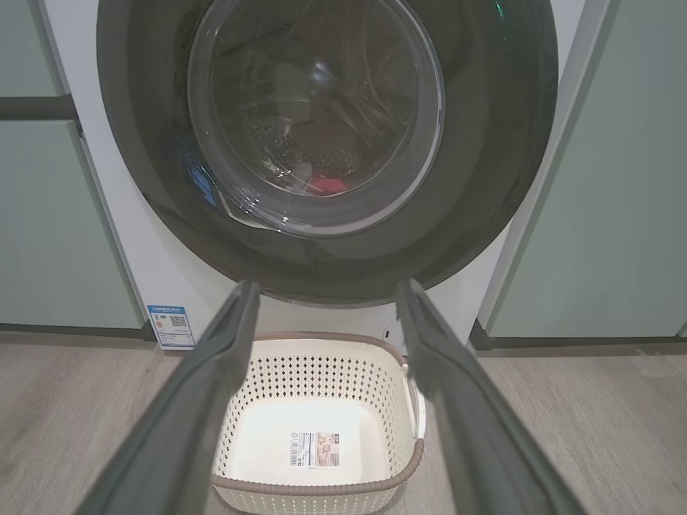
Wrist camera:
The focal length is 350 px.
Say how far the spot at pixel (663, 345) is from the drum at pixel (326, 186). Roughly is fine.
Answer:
I get 0.88m.
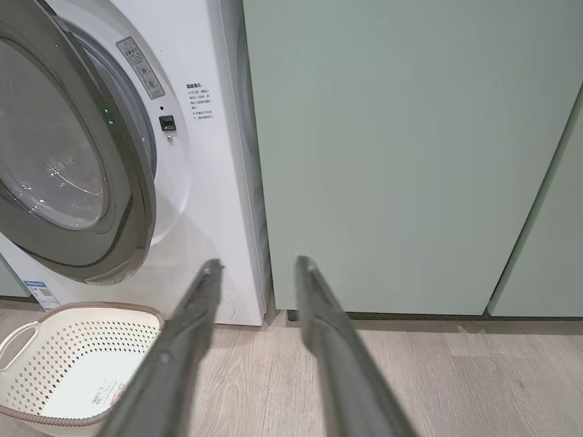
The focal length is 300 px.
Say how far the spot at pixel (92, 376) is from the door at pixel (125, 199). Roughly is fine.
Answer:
I get 0.47m.
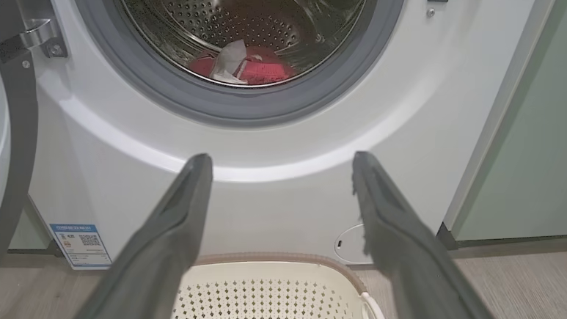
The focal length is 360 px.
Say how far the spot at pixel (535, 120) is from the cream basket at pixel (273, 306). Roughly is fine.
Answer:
I get 0.44m.
